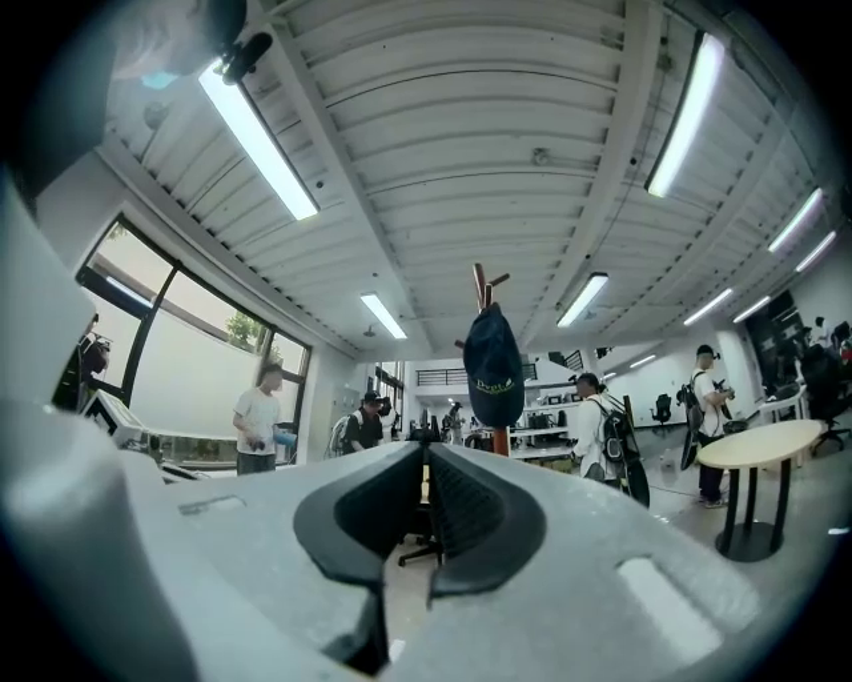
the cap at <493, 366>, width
4.6 inches
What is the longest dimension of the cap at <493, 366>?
10.5 inches
